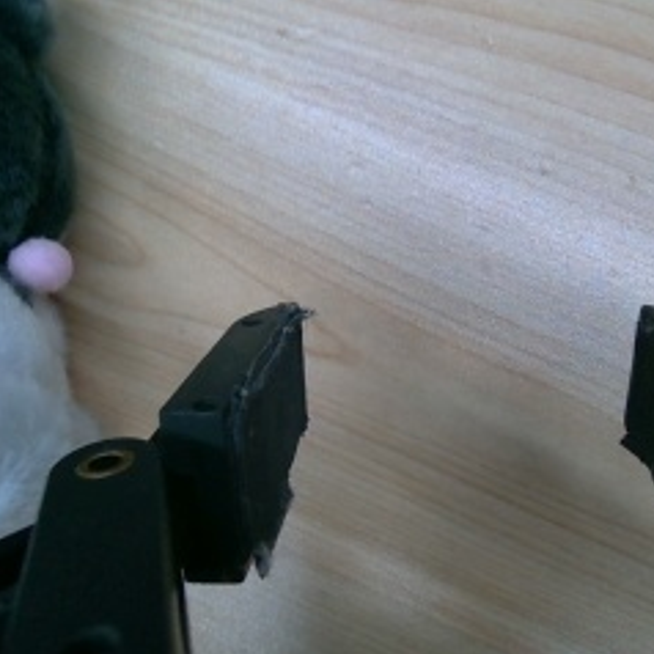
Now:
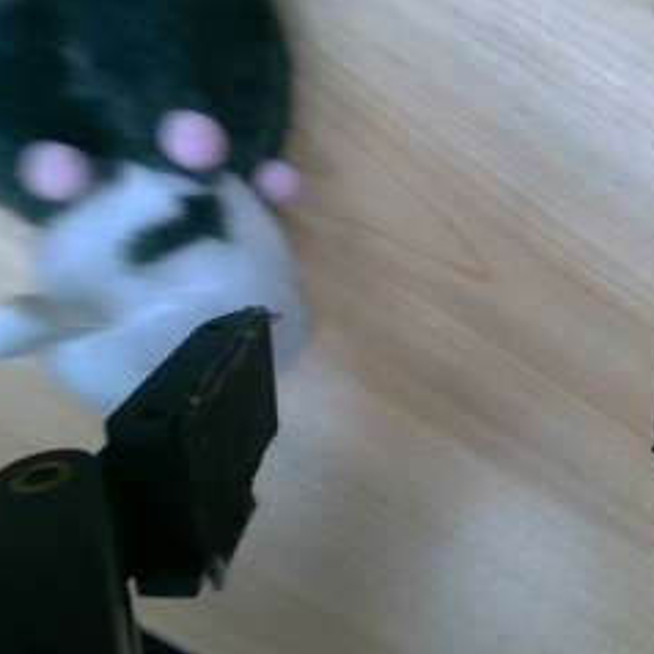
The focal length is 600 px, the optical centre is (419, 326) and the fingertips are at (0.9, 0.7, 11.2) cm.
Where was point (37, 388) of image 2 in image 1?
out of view
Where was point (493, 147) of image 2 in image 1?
[332, 207]
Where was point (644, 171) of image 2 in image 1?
[512, 208]
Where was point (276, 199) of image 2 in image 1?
[36, 283]
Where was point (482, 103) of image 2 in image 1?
[313, 162]
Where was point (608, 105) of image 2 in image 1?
[456, 145]
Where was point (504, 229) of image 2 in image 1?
[358, 297]
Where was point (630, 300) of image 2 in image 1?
[525, 359]
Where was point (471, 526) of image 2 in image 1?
out of view
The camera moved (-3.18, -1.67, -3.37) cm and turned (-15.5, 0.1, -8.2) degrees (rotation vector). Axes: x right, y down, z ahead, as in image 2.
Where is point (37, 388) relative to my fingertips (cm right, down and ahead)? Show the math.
Match in image 1: out of view, so can't triangulate
Depth ≈ 15.6 cm
Right of the camera = (x − centre x) × depth ÷ focal length = (37 − 419) × 15.6 ÷ 600 = -9.9 cm
Down from the camera = (y − centre y) × depth ÷ focal length = (388 − 326) × 15.6 ÷ 600 = 1.6 cm
Offset = (right, down, depth) − fingertips = (-9.9, 1.6, 15.6) − (0.9, 0.7, 11.2) = (-10.8, 0.9, 4.4) cm
If I closed now, would that point be between the fingertips? no
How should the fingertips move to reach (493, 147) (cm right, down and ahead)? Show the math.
Match in image 1: (332, 207)
Lens distortion: small
With the camera's turn undone = (332, 207) rotated by (15.5, -0.1, 8.2) degrees = (354, 11)
Disparity in x = 354 − 493 = -139 px
Pixels from centre = 354 − 419 = -65 px
Depth = (focal length × move right − pixels from centre × move ahead) ÷ disparity = (600 × (-3.18) − (-65) × (-3.37)) ÷ (-139) = (-1908 − 219.05) ÷ (-139) = -2127.05 ÷ (-139) = 15.3 cm
Right of the camera = (x − centre x) × depth ÷ focal length = (493 − 419) × 15.3 ÷ 600 = 1.9 cm
Down from the camera = (y − centre y) × depth ÷ focal length = (147 − 326) × 15.3 ÷ 600 = -4.6 cm
Offset = (right, down, depth) − fingertips = (1.9, -4.6, 15.3) − (0.9, 0.7, 11.2) = (1.0, -5.3, 4.1) cm
If I closed now, would that point be between the fingertips? no
